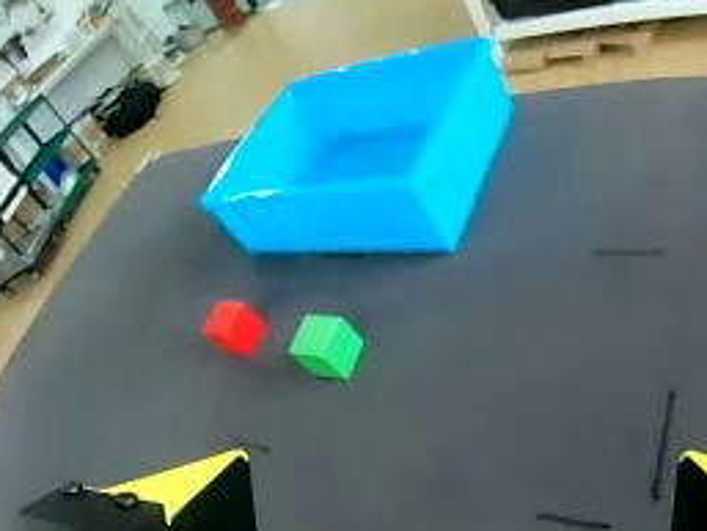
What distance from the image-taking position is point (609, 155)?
0.380 m

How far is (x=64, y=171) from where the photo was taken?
388.0 centimetres

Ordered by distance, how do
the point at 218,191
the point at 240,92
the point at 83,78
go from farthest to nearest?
the point at 83,78
the point at 240,92
the point at 218,191

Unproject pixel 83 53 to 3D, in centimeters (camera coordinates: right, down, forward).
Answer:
(-228.8, -167.3, 420.2)

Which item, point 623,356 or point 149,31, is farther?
point 149,31

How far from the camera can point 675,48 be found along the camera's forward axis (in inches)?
60.37

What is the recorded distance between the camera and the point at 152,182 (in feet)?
2.698

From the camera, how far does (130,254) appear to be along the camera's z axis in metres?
0.696

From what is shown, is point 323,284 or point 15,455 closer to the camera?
point 323,284

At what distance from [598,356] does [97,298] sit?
0.588m

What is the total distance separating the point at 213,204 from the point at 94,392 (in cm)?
23.5

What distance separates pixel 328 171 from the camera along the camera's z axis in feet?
1.832

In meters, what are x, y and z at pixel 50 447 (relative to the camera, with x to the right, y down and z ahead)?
(-0.322, 0.181, 0.526)

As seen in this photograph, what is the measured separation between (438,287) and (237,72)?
11.158 feet

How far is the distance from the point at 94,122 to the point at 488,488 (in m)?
4.765

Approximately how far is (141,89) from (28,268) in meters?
1.538

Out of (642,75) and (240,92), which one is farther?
(240,92)

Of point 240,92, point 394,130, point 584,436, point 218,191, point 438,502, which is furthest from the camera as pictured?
point 240,92

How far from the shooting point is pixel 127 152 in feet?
12.173

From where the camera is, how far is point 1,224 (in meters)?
3.528

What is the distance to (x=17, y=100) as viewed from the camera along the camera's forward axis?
405.0 centimetres

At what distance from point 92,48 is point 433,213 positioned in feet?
16.063

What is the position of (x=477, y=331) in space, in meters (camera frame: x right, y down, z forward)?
(0.074, 0.040, 0.346)
